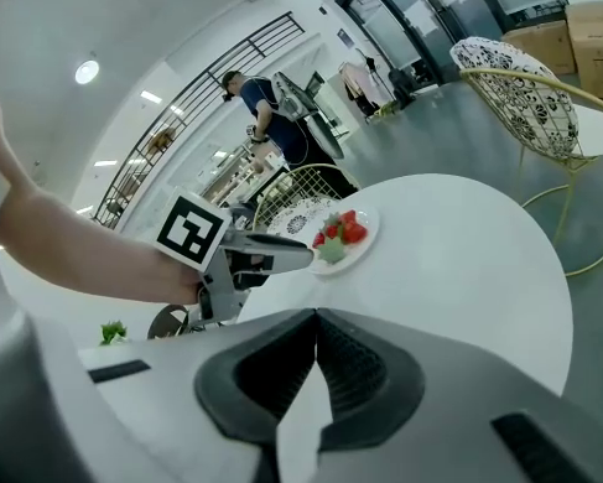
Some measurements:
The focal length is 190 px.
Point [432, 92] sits 2.331 m from the camera.
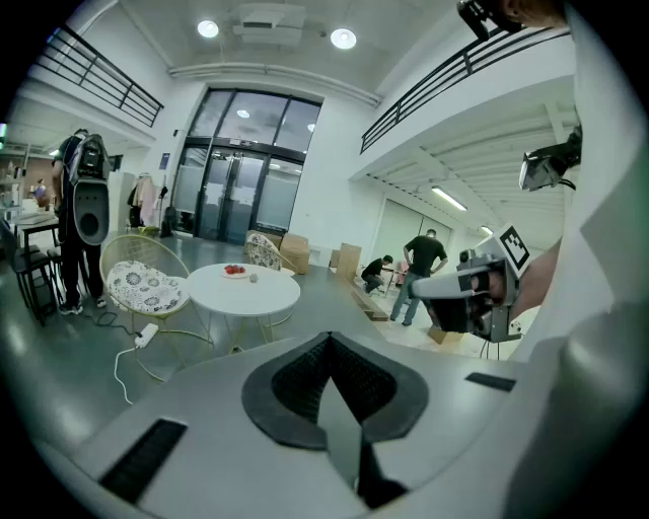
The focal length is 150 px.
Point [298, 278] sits 2.731 m from the camera.
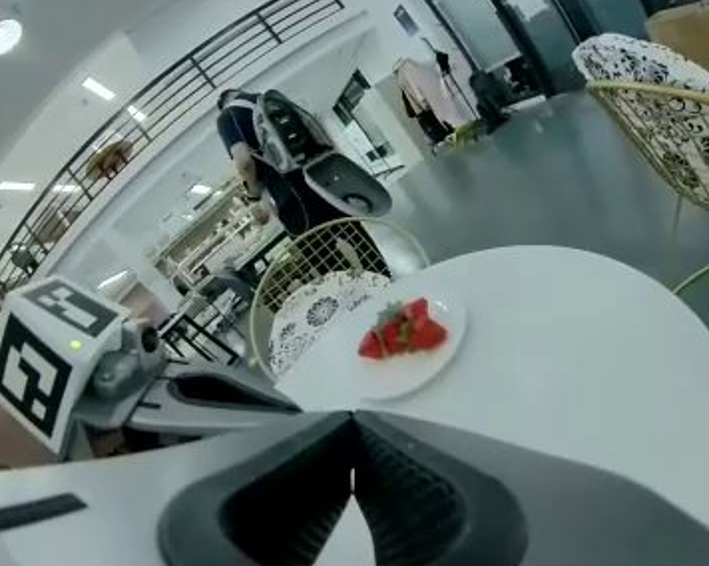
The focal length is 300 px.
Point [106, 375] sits 0.142 m from the camera.
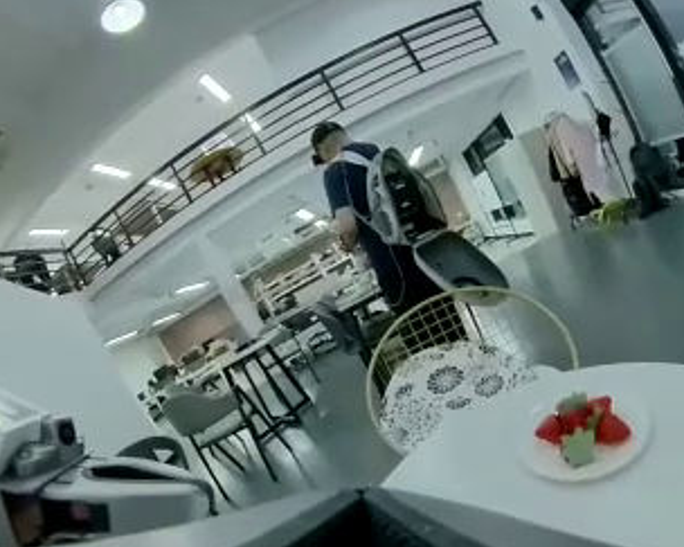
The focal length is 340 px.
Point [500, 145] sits 4.846 m from the camera.
